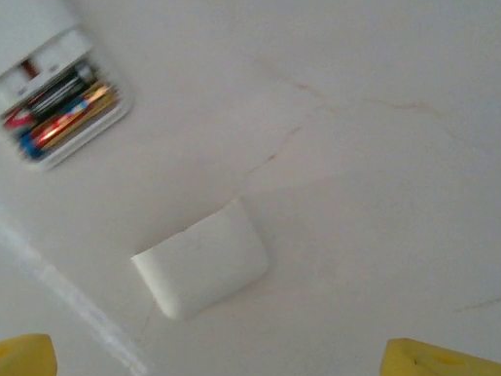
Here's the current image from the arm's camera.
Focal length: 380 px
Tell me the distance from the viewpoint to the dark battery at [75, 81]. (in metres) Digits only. 0.153
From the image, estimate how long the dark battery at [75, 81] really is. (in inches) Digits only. 1.2
